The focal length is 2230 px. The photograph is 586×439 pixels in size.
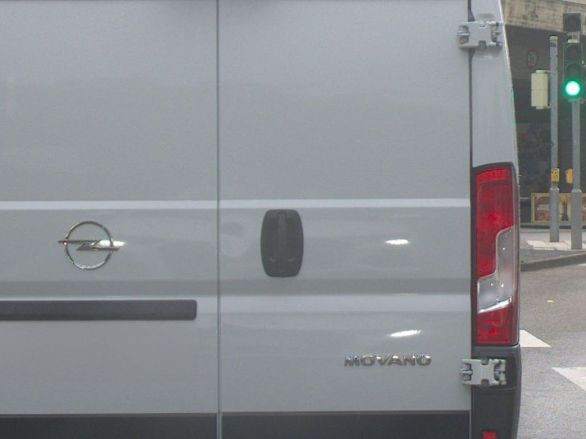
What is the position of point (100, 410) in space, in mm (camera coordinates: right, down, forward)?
(-626, 615, 7292)

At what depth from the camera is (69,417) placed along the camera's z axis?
7.30 m

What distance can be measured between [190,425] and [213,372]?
195 millimetres

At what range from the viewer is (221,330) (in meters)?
7.33

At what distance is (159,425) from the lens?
732 cm

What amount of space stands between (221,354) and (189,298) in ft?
0.68

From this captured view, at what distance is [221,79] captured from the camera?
7.30 m

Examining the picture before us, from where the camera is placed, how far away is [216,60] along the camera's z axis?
7279 millimetres

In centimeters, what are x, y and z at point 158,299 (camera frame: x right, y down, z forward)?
(-44, 26, 728)

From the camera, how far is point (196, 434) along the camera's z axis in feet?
23.9

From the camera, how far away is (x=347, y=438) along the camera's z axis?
726 cm

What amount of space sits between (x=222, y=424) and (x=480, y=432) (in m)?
0.84

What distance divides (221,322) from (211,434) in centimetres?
37

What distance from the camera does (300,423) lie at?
7.32 meters

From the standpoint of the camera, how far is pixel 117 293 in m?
7.29

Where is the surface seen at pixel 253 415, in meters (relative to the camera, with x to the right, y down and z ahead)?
(-0.13, 0.64, 7.32)
